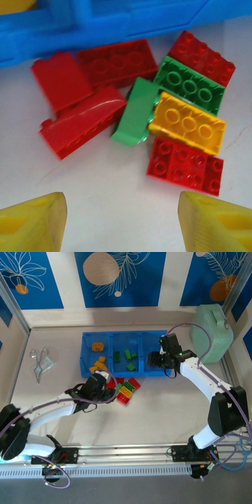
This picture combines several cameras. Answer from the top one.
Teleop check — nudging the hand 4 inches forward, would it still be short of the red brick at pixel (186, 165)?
Nope.

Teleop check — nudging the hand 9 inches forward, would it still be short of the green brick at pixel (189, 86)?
Nope.

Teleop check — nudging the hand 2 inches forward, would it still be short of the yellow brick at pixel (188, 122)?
Yep.

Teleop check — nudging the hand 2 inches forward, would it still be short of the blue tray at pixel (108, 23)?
Yep.

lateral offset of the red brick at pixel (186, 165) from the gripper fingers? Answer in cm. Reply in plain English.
The left/right displacement of the red brick at pixel (186, 165) relative to the tool tip is 5.2 centimeters to the right.

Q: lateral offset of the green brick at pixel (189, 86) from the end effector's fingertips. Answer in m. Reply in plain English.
To be in line with the green brick at pixel (189, 86), the fingertips should slide 0.061 meters to the right.

